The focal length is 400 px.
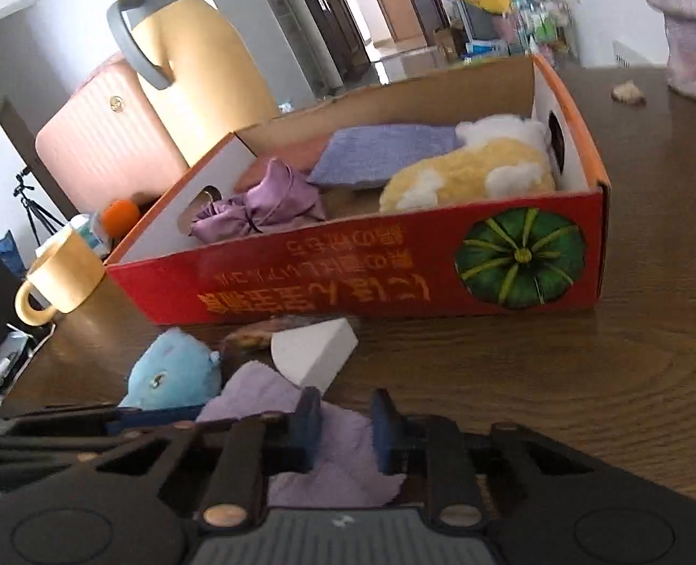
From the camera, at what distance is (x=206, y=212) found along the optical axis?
1.102ft

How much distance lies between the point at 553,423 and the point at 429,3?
462.0cm

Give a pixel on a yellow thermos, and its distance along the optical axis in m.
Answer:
(193, 61), 0.375 m

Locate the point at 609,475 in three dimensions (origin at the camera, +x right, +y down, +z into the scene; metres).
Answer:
(0.053, 0.038, 0.062)

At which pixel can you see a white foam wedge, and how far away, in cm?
(315, 354), 19.5 cm

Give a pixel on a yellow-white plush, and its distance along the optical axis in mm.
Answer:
(479,168), 198 mm

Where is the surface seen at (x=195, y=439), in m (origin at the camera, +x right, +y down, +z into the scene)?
(-0.038, 0.039, 0.090)

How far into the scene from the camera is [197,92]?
0.395 m

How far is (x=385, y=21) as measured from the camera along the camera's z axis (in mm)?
4037

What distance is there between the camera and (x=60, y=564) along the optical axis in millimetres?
35

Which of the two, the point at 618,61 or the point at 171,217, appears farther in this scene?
the point at 618,61

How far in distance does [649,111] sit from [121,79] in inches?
24.71

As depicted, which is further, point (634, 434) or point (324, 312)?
point (324, 312)

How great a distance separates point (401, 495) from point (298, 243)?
124 mm

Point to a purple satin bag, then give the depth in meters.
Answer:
(258, 209), 0.301 meters

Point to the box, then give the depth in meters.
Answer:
(344, 287), 0.209 meters

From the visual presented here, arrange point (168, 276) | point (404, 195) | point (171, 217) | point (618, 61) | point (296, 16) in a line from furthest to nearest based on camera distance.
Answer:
point (296, 16), point (618, 61), point (171, 217), point (168, 276), point (404, 195)

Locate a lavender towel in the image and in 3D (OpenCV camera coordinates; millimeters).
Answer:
(377,155), at (23, -101, 309)

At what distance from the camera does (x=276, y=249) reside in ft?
0.652

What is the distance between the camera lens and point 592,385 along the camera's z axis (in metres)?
0.146

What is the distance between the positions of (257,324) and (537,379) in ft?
0.535

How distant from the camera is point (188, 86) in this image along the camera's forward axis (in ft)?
1.276

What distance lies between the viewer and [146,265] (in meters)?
0.244
